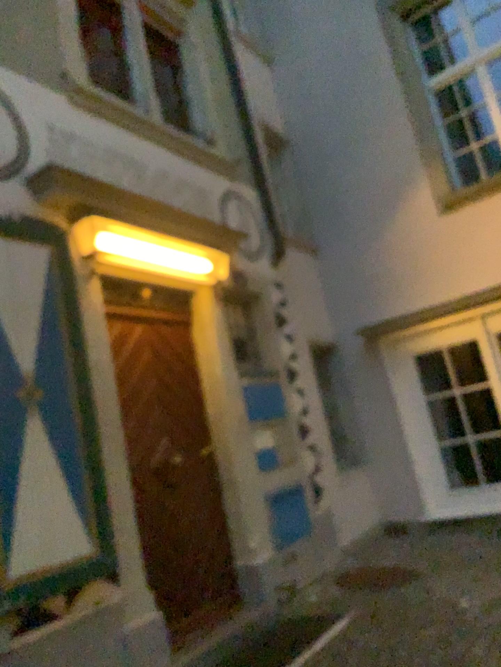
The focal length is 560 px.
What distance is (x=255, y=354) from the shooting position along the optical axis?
16.3ft

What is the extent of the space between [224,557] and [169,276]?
2.12 meters

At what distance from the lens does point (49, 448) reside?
2854mm

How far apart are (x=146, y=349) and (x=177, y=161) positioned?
1.74 meters

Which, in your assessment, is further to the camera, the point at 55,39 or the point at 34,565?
the point at 55,39

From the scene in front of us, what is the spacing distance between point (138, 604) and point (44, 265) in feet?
6.55

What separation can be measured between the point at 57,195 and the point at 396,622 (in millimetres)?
3322

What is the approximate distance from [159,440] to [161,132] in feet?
8.44

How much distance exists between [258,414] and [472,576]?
201 centimetres

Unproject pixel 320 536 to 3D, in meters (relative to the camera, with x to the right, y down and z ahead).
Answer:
(0.63, 1.85, 4.97)

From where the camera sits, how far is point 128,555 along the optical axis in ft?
10.6

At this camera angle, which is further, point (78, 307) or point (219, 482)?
point (219, 482)

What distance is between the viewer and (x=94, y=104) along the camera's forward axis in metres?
4.09

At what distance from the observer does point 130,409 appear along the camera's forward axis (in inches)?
151

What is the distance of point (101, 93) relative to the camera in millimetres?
4211

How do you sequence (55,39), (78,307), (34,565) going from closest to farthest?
(34,565)
(78,307)
(55,39)

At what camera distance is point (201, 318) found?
4539 mm

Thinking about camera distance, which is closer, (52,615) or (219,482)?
(52,615)

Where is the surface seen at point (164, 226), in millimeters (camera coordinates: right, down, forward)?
(-629, -739, 4180)

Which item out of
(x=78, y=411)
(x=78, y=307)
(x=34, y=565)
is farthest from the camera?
(x=78, y=307)

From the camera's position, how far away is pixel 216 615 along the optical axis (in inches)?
152

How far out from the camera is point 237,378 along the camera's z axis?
182 inches

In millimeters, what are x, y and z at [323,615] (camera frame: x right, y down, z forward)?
(491, 1911, 3732)
